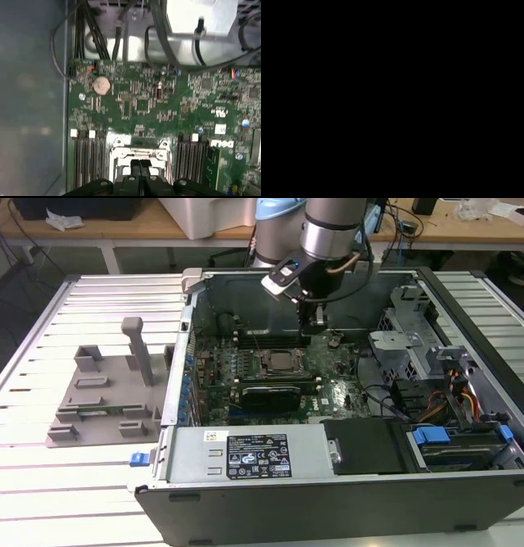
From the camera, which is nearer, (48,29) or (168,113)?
(48,29)

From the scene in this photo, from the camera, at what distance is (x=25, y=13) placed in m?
0.122

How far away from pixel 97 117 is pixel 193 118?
0.115 meters

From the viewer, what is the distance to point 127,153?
20.1 centimetres

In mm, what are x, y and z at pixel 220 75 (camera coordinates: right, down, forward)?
(106, -26, 202)

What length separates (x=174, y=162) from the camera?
20.7 centimetres

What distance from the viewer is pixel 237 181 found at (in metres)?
0.210

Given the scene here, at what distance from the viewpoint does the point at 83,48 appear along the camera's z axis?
0.705ft

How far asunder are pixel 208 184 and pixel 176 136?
6.4 centimetres

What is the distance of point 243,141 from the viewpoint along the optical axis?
207 millimetres

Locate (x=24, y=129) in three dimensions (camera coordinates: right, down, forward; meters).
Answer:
(-0.080, 0.024, 0.126)

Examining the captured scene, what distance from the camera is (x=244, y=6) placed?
185 millimetres

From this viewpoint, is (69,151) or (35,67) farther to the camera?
(69,151)

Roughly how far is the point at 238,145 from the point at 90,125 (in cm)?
18.3

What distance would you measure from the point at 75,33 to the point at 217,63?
181 mm

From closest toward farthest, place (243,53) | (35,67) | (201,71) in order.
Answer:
(35,67)
(201,71)
(243,53)

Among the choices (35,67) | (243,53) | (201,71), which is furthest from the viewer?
(243,53)

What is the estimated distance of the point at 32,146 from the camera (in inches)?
5.40

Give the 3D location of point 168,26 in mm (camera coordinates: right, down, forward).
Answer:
(26, -50, 118)

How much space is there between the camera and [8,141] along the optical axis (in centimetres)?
10.8

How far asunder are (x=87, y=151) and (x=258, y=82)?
8.68 inches

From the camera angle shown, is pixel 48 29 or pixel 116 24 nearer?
pixel 48 29
